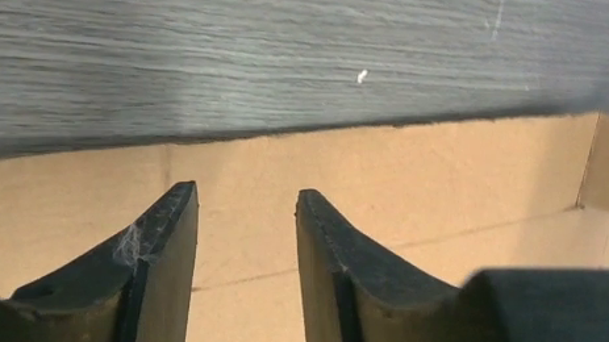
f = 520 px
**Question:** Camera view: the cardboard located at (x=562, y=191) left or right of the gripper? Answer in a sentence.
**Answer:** The cardboard located at (x=562, y=191) is positioned to the gripper's right.

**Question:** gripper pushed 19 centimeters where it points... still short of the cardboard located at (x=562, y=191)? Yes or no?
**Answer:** No.

